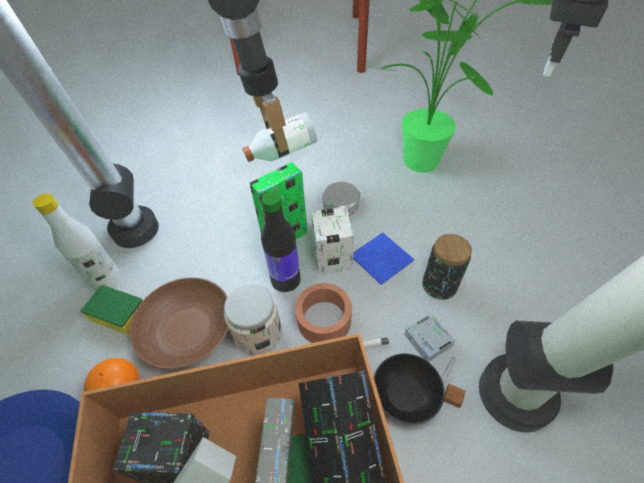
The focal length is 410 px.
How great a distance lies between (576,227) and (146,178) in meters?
1.00

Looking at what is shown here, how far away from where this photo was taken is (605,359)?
431 millimetres

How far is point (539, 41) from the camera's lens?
1.38 m

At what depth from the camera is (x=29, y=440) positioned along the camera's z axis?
0.65 metres

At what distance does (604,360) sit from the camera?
1.421 feet

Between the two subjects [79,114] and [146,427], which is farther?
[79,114]

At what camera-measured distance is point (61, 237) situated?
69.4 cm

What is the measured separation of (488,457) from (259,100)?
0.71m

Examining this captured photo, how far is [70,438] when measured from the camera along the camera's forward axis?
641 mm

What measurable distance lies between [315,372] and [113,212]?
49.4cm

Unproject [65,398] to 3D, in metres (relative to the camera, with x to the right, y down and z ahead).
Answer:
(-0.416, 0.254, 0.670)

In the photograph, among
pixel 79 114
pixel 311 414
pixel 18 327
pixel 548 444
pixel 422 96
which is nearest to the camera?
pixel 311 414

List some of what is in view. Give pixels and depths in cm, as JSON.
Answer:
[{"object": "bowl", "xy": [409, 389], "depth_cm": 67.6}, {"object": "bottle", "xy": [279, 245], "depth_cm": 69.1}, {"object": "tile", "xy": [381, 258], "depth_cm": 84.1}]

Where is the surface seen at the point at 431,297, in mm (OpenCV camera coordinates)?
(210, 107, 786)

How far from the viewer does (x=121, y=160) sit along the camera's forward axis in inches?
41.86

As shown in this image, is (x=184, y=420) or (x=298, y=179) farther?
(x=298, y=179)

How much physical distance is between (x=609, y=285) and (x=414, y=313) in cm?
40.0

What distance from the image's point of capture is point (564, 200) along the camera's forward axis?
0.93m
